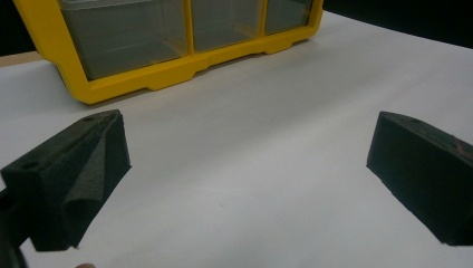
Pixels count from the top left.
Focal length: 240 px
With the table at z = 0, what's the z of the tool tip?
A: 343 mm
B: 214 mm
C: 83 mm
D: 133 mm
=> C
